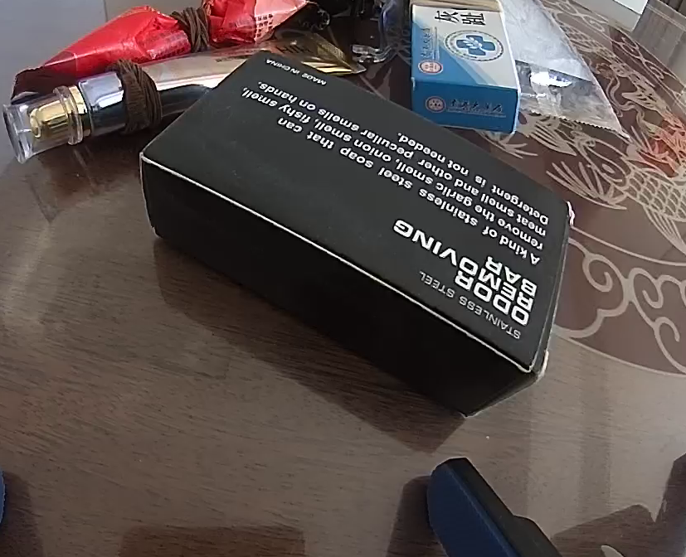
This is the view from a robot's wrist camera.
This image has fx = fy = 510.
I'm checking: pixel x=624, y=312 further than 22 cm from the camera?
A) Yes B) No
B)

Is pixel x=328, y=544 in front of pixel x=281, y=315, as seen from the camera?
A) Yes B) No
A)

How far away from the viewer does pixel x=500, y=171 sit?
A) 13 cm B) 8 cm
A)

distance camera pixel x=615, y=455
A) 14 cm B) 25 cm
A)

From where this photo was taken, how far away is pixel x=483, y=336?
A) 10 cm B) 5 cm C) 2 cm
A)

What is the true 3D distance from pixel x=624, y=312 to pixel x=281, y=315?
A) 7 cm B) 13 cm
B)

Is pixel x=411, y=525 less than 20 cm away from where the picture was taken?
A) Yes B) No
A)

